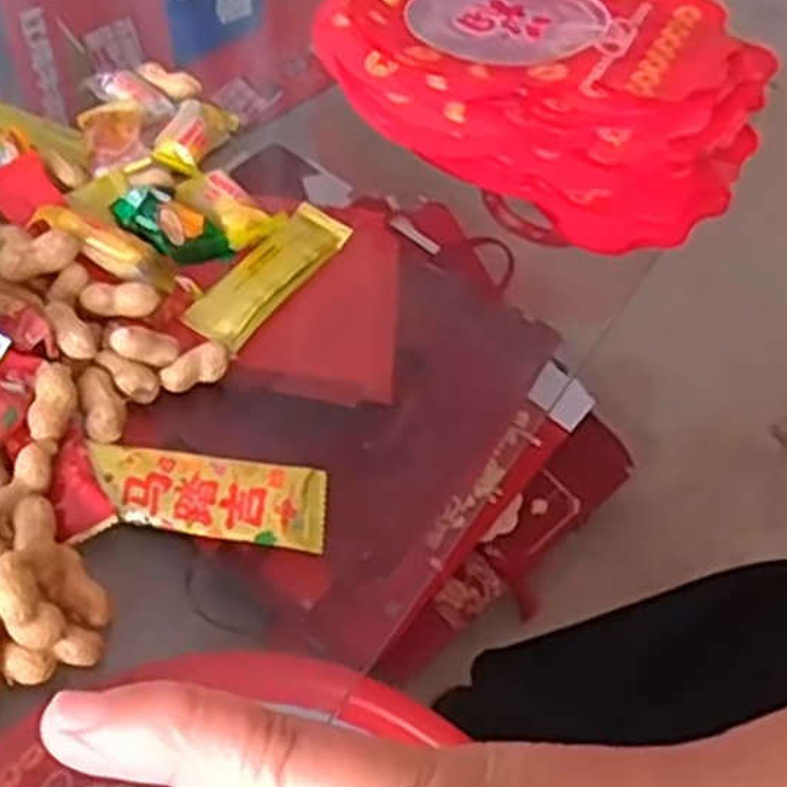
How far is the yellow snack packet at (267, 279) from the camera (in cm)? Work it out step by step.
Endpoints: (328, 215), (205, 338)
Real size ~ 8.4 cm
Size in the image = sqrt((328 - 205)**2 + (338 - 215)**2) = 174 px
Focal length ~ 980 px
Depth = focal length * real size / size in the image = 980 * 8.4 / 174 = 47.3 cm
